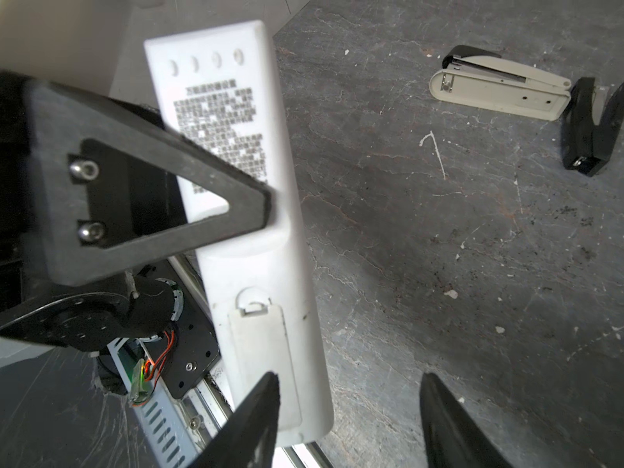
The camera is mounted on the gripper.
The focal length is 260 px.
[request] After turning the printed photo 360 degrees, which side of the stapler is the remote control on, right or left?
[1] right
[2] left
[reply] [2] left
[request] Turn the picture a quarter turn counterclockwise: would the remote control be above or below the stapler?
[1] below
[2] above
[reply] [1] below
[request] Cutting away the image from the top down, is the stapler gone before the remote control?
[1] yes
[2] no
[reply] [1] yes
